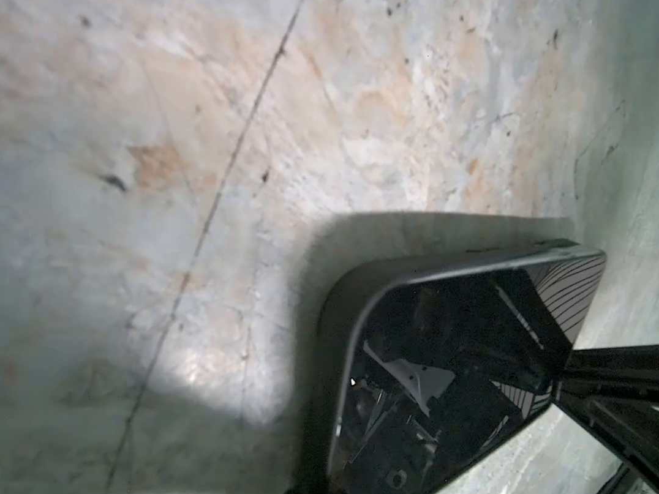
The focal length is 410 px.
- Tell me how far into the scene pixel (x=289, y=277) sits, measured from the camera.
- Close to 8.6 cm.
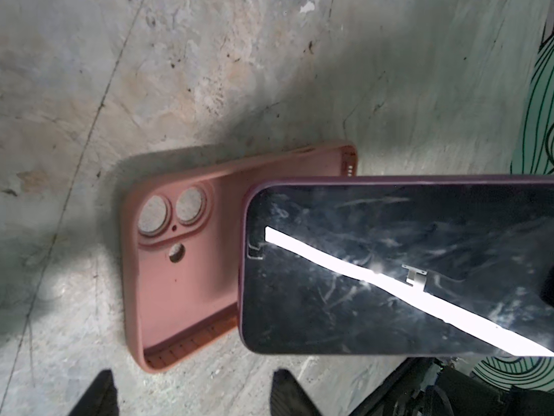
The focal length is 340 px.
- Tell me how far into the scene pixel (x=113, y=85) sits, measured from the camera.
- Close to 9.8 cm.
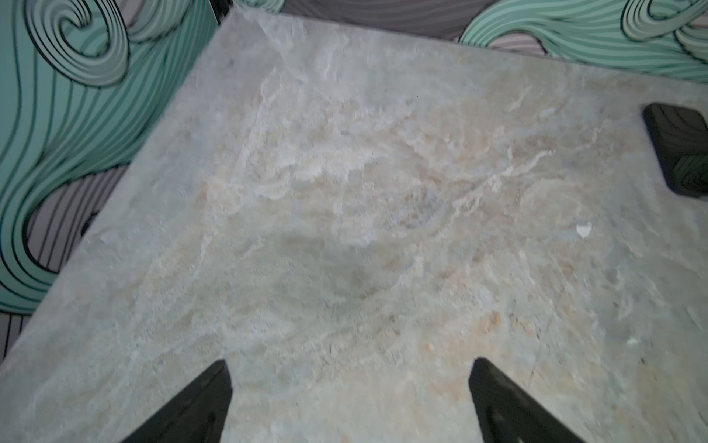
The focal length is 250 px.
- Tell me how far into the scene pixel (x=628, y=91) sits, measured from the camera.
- Close to 39.6 cm.
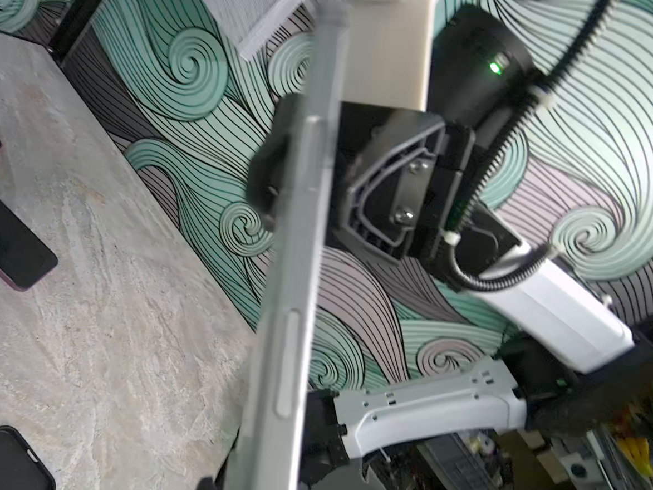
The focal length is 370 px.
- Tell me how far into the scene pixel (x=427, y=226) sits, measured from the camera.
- Close to 22.1 cm.
